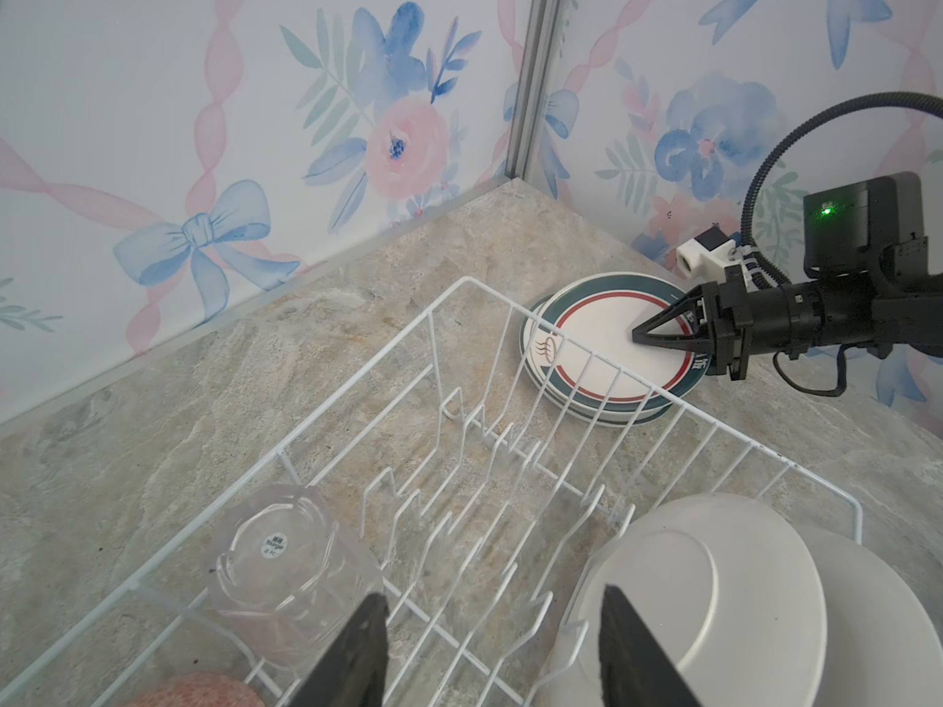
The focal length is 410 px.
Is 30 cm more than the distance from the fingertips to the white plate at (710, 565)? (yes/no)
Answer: Yes
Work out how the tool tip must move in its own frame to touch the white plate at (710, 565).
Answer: Right: 12.0 cm, down: 9.2 cm and forward: 8.9 cm
